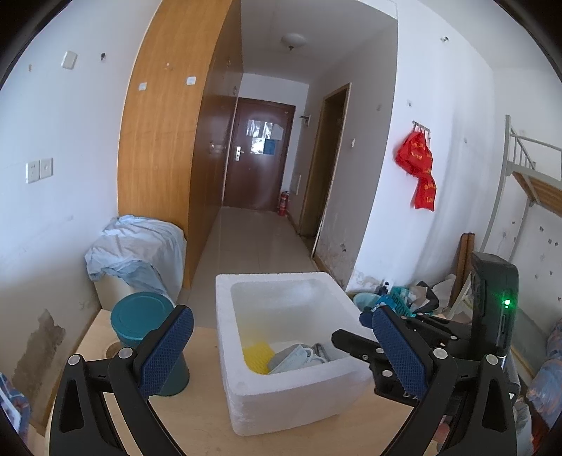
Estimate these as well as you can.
1. In this picture, how far from the camera is the spot at pixel [308, 223]?
Options: 119.2 in | 56.5 in | 251.5 in | 26.8 in
119.2 in
2. Verify: the white foam box at [291, 389] has smaller depth from the camera than the spot at pixel [357, 93].
Options: No | Yes
Yes
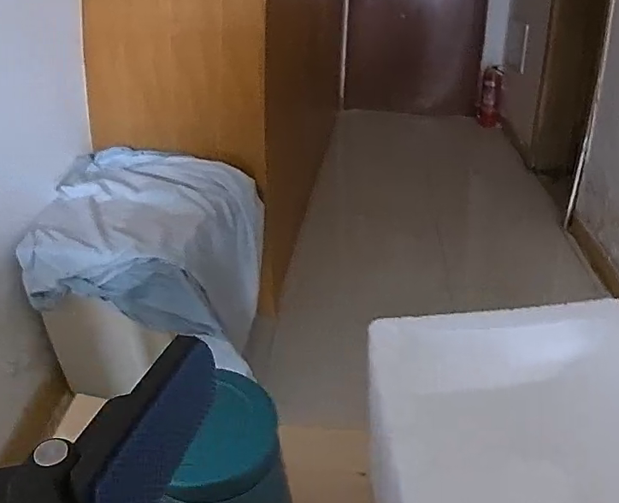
3. In this picture, how far from the camera is the teal lidded canister at [233, 483]?
Options: 9.6 in | 5.3 in
9.6 in
4. Verify: the spot at pixel [378, 227] has smaller depth from the camera than the white box at [511, 439].
Options: Yes | No
No
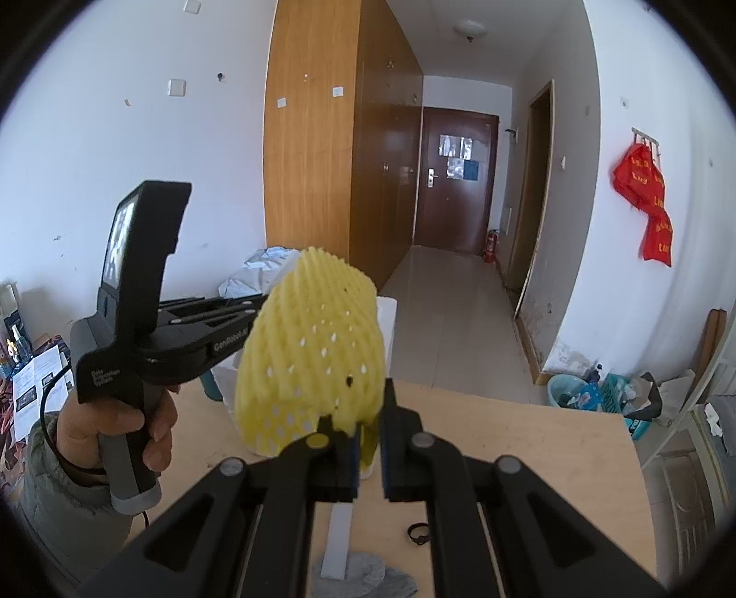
5. In this picture, how far from the camera is the small white block at [338, 543]?
Options: 38.0 in | 8.5 in | 18.0 in | 80.2 in
8.5 in
6. Verify: the spot at pixel [285, 313] has smaller depth from the camera than the spot at pixel [299, 224].
Options: Yes | No
Yes
